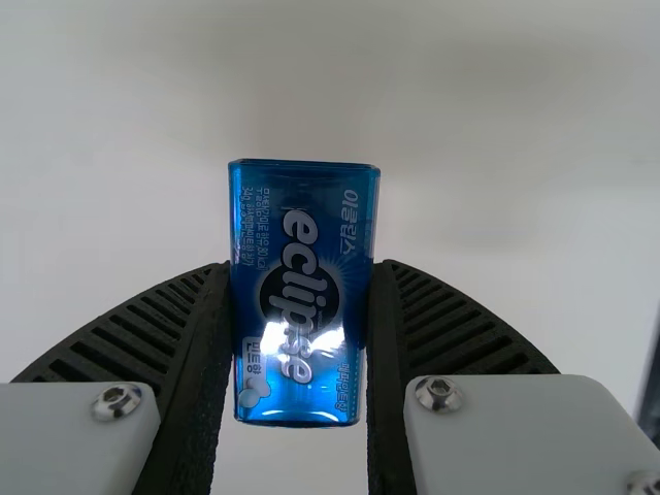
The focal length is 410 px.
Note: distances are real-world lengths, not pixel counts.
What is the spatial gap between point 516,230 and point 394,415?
0.479 ft

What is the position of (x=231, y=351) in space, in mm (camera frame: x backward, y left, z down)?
(-110, 27, 28)

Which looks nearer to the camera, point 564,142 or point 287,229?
point 287,229

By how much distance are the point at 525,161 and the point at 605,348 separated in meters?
0.097

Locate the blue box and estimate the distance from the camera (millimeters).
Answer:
[298, 298], 106 millimeters

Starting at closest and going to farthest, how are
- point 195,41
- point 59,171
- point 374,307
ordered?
1. point 374,307
2. point 195,41
3. point 59,171

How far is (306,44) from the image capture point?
0.186 metres

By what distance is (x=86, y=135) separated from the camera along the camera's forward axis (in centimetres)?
21.0

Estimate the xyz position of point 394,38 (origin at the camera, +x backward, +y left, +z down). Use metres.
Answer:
(-0.180, -0.028, -0.093)

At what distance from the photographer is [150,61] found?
198 mm

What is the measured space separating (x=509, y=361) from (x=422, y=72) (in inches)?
5.68

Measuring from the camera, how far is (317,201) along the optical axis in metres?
0.101

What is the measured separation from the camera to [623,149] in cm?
17.4

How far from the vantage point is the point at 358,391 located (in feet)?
0.366

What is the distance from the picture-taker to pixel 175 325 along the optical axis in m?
0.088

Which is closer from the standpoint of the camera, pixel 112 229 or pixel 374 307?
pixel 374 307

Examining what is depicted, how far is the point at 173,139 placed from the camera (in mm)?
203

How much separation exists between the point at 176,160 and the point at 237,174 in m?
0.121
